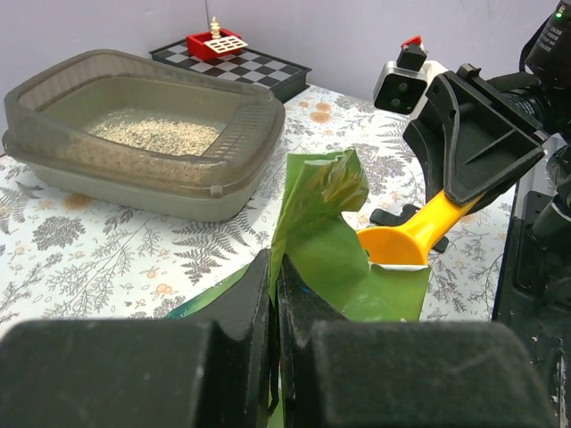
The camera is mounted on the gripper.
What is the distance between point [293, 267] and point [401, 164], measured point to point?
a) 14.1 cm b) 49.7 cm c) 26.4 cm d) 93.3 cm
b
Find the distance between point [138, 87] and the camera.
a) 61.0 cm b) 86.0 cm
a
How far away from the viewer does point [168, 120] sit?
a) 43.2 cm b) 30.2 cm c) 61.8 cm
c
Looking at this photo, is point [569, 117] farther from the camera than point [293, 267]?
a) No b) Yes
b
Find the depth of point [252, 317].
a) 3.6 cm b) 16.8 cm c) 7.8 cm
c
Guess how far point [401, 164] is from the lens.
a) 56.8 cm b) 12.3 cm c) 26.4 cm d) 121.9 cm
a
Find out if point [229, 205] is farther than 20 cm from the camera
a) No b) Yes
b
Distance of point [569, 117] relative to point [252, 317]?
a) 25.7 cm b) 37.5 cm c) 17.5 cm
b
